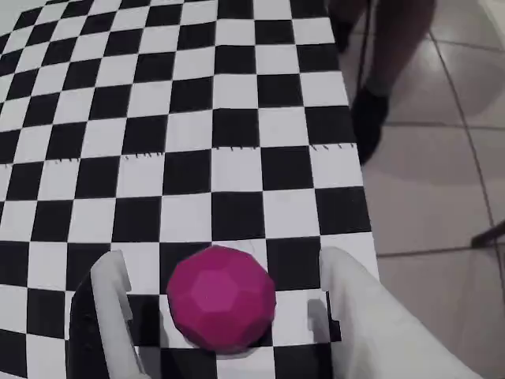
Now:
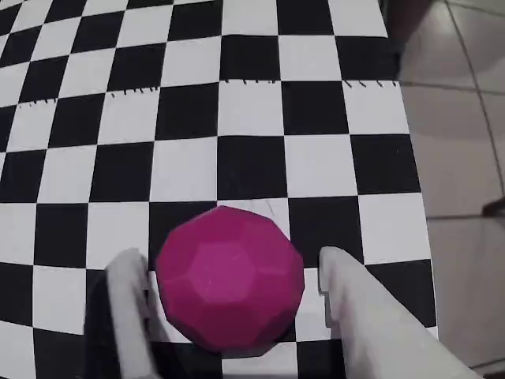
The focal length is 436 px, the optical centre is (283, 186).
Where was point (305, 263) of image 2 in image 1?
[277, 287]
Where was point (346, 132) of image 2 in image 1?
[311, 186]
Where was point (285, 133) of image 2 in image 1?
[263, 189]
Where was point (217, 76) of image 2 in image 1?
[210, 143]
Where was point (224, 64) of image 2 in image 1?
[215, 134]
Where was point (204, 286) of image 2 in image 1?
[203, 299]
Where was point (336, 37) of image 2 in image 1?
[305, 108]
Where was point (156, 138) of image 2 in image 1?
[163, 193]
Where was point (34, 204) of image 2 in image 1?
[65, 243]
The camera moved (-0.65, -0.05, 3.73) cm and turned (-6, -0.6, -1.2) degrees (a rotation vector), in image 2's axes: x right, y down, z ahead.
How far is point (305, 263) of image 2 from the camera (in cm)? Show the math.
In image 1: (277, 287)
Lens distortion: small
With the camera's turn undone = (277, 287) rotated by (6, 0.6, 1.2) degrees = (280, 240)
Parallax in x = 280 − 305 = -25 px
Pixels from centre = 280 − 283 = -3 px
Depth = (focal length × move right − pixels from centre × move ahead) ÷ parallax = (436 × (-0.65) − (-3) × 3.73) ÷ (-25) = (-283.4 − (-11.19)) ÷ (-25) = -272.21 ÷ (-25) = 10.9 cm
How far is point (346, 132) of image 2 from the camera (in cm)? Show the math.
In image 1: (311, 186)
Lens distortion: small
With the camera's turn undone = (311, 186) rotated by (6, 0.6, 1.2) degrees = (316, 141)
Parallax in x = 316 − 346 = -30 px
Pixels from centre = 316 − 283 = 33 px
Depth = (focal length × move right − pixels from centre × move ahead) ÷ parallax = (436 × (-0.65) − 33 × 3.73) ÷ (-30) = (-283.4 − 123.09) ÷ (-30) = -406.49 ÷ (-30) = 13.5 cm
